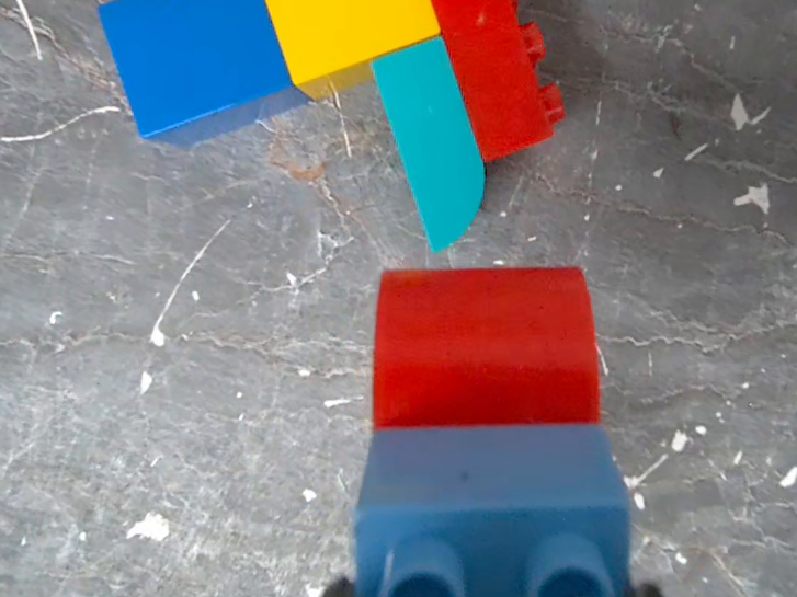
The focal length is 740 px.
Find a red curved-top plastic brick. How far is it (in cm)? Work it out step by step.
Pixel: (481, 336)
Endpoints: (374, 350), (597, 347)
Apparent span = √((597 − 374)² + (350 − 347)²) = 223 px
Real span ≈ 2.9 cm
Depth = focal length × real span ÷ apparent span = 740 × 2.9 ÷ 223 = 9.6 cm
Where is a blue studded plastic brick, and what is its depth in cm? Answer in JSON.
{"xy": [496, 514], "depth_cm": 7.8}
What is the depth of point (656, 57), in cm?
21.7
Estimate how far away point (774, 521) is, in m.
0.224
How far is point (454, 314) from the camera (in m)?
0.099
